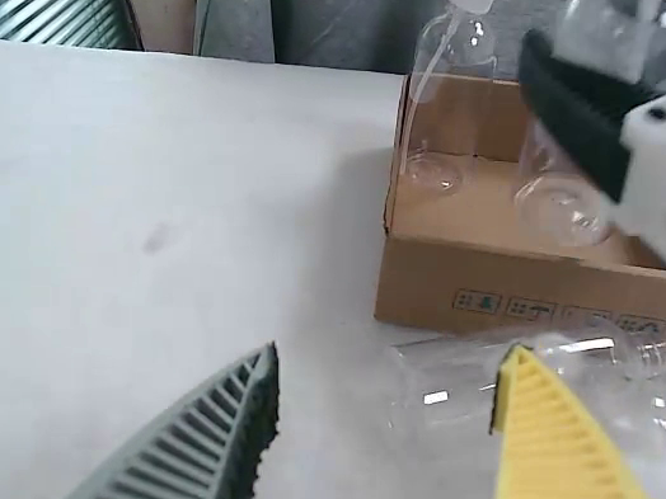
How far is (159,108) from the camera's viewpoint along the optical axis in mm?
427

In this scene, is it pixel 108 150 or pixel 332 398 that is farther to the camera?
pixel 108 150

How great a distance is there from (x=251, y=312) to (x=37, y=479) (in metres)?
0.117

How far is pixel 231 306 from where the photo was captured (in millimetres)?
297

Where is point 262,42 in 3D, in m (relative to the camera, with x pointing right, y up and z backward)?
(-0.067, 0.196, -0.542)

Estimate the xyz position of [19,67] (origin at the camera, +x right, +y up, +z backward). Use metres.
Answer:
(-0.263, 0.153, -0.477)

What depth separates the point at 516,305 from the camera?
26.5 centimetres

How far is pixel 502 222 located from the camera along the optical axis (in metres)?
0.366

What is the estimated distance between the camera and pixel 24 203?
0.352 metres

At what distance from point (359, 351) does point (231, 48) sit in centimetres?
37.5

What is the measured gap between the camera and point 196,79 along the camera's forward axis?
463 mm

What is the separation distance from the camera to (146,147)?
39.1 cm

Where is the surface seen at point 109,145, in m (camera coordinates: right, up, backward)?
(-0.155, 0.072, -0.394)

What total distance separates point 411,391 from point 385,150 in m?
0.191

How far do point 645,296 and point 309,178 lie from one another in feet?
0.668

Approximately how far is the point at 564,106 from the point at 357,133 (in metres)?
0.253

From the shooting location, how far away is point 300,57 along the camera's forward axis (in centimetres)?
56.0

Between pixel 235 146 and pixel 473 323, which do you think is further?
pixel 235 146

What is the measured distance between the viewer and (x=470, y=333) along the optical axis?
28.5 cm

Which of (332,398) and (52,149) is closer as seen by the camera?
(332,398)

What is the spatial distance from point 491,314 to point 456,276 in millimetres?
31
